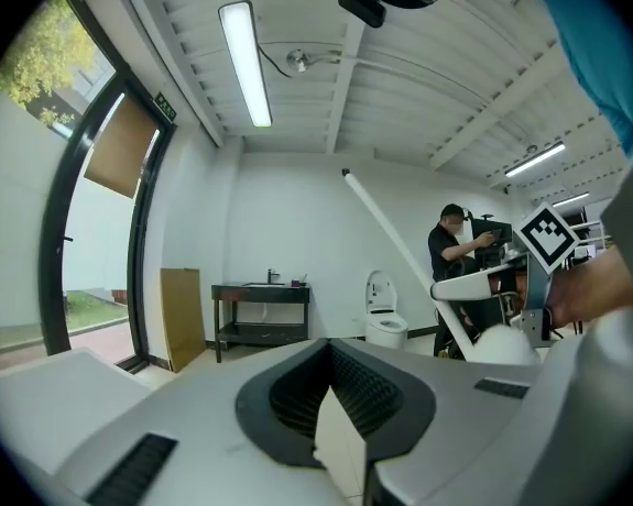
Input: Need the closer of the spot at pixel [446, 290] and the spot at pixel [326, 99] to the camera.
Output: spot at pixel [446, 290]
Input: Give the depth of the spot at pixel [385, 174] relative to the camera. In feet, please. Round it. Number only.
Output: 8
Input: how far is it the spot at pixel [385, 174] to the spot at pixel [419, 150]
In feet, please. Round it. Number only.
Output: 3
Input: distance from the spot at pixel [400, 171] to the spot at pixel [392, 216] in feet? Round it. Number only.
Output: 3
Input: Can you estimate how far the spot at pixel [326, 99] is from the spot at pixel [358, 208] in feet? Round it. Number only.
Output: 5
